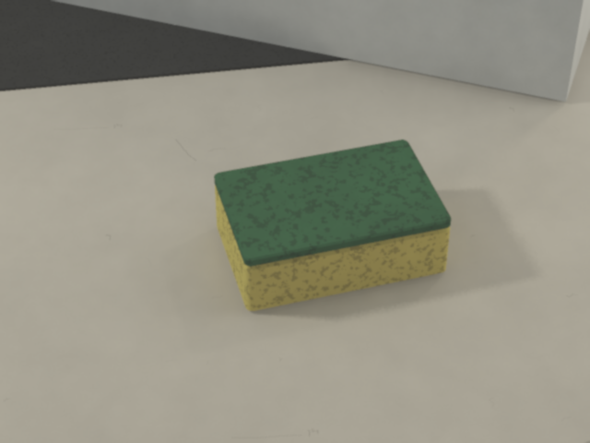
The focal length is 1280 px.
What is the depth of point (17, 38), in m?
0.87
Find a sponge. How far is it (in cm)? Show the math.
Location: (330, 223)
Edge pixels: (223, 244), (441, 200)
Size in the image = sqrt((441 - 223)^2 + (244 - 200)^2) = 222 px
Real size: about 12.1 cm
Distance from the camera = focal length * real size / size in the image = 1280 * 12.1 / 222 = 69.8 cm
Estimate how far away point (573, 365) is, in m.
0.65
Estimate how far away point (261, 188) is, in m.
0.69
